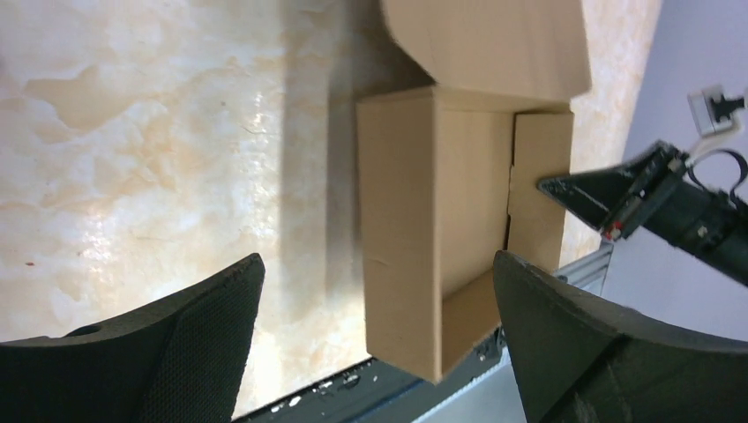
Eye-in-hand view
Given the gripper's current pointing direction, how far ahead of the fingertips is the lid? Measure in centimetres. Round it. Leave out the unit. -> 17
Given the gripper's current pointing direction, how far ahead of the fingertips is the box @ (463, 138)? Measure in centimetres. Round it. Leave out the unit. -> 20
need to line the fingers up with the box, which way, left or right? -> right
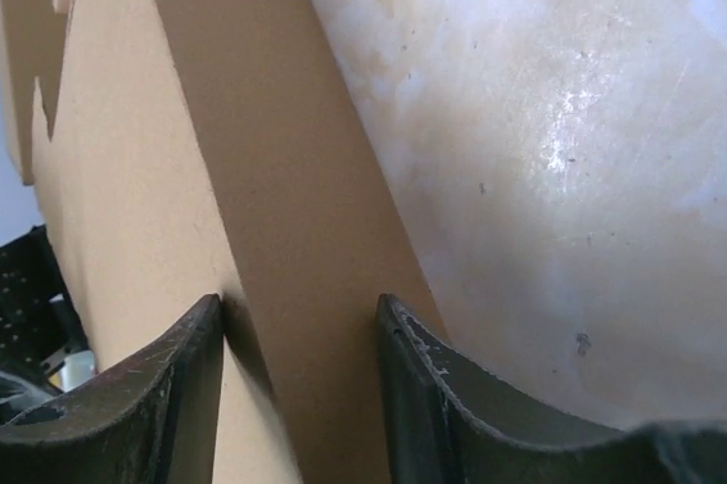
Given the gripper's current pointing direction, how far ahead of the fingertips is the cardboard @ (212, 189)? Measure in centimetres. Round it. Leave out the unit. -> 2
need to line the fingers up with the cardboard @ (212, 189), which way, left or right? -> left
